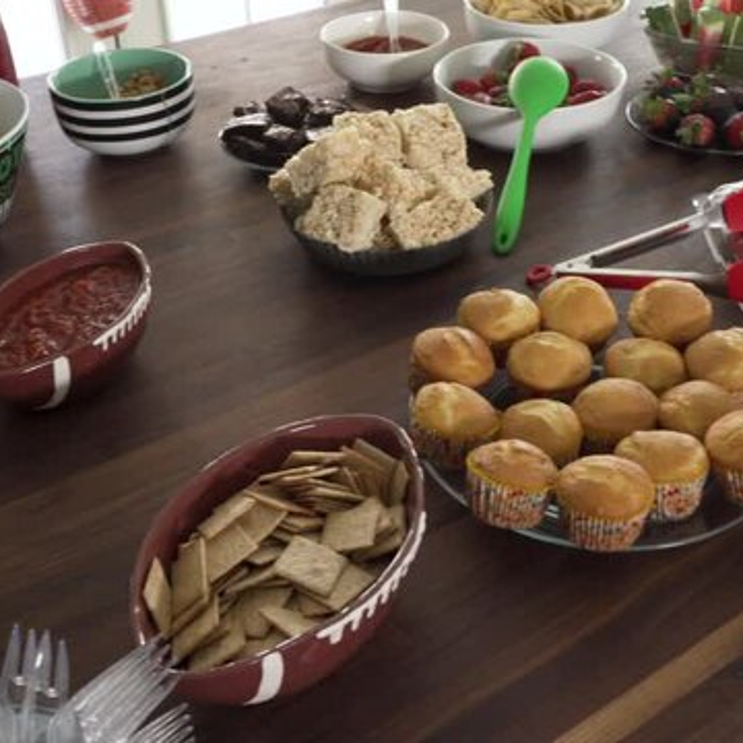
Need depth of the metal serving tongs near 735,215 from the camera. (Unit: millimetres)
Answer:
1246 millimetres
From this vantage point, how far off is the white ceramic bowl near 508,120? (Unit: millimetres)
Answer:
1414 millimetres
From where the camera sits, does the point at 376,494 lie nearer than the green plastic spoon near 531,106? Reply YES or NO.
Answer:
YES
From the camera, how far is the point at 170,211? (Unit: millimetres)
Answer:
1386 millimetres
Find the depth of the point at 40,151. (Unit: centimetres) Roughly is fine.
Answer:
150 centimetres
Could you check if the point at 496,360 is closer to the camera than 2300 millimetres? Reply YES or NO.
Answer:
YES
